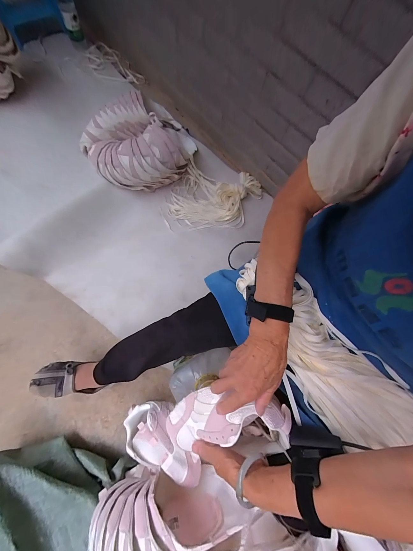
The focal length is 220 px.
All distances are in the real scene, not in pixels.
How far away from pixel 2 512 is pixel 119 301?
525 millimetres

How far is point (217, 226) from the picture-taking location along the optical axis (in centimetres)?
82.5

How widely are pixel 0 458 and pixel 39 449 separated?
0.08 metres

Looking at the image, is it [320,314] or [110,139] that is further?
[110,139]

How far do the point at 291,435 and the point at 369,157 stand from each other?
0.38m

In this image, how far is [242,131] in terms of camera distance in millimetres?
736

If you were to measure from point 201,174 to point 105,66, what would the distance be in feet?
2.45

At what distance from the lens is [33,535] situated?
1.578 ft

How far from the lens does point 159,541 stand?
38.6 centimetres

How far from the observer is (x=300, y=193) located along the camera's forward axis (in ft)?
0.94

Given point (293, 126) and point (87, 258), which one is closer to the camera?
point (293, 126)

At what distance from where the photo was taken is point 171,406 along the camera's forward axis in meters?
0.59

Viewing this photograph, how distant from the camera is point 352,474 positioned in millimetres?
233

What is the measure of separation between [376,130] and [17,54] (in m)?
1.27

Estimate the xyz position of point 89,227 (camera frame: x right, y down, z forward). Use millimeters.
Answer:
(-426, -173, 782)

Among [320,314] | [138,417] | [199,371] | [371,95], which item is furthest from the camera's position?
[138,417]

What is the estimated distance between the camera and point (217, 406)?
32.9 cm

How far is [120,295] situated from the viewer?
0.74 meters

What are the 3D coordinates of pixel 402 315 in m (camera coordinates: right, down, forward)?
(0.238, 0.049, 0.263)

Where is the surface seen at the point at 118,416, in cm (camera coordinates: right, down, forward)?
(-27.5, 43.9, 66.9)

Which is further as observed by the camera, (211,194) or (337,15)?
(211,194)

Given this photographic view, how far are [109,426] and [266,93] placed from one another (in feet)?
3.57

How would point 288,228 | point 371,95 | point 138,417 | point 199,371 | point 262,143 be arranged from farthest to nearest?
point 262,143 → point 138,417 → point 199,371 → point 288,228 → point 371,95
